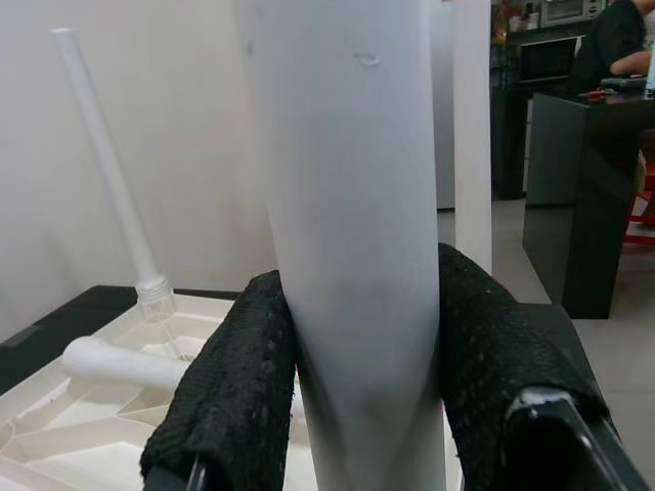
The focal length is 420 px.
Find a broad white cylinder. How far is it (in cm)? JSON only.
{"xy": [338, 71], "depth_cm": 6.1}
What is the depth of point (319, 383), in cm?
8.0
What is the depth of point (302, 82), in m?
0.062
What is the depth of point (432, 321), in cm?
7.5
